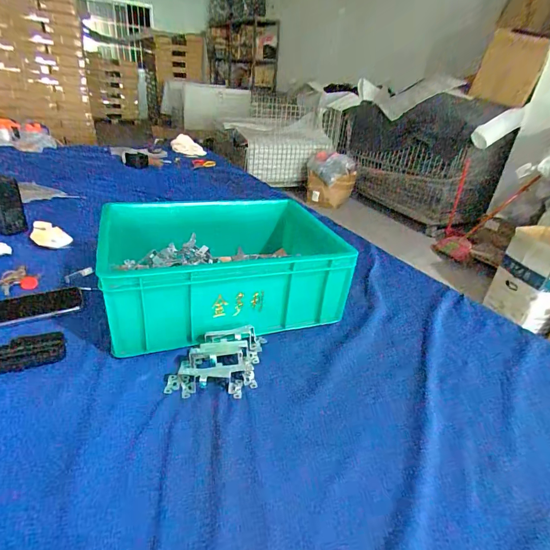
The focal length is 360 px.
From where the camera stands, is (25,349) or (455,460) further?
(25,349)

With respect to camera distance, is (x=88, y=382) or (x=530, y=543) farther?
(x=88, y=382)

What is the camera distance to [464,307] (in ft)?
2.442

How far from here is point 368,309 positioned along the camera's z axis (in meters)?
0.697

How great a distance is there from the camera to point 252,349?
56.9 centimetres

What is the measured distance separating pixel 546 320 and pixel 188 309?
198.5 centimetres

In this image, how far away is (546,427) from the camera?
0.489 m

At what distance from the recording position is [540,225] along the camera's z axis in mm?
1994

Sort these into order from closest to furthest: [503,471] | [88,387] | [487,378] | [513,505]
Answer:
[513,505], [503,471], [88,387], [487,378]

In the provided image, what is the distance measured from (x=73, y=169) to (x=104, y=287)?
130.5 centimetres

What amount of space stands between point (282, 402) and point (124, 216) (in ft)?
1.591

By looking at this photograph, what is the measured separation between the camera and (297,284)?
58.4cm

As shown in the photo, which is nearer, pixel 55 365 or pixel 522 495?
pixel 522 495

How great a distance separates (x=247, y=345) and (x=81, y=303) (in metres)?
0.311

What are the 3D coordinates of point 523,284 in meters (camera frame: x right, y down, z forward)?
(1.314, 0.051, 1.881)

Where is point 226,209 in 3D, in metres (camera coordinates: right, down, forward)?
(-0.106, -0.144, 0.782)

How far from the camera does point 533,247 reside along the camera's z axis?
204.6 cm

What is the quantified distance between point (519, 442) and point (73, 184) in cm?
171.6

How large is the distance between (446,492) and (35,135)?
80.17 inches

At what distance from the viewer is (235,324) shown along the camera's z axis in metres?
0.588

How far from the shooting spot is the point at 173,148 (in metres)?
1.759

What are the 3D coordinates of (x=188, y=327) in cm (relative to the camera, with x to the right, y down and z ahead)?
(-13.5, 8.2, 55.9)

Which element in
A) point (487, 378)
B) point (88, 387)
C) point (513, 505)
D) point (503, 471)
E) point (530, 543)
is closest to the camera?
point (530, 543)
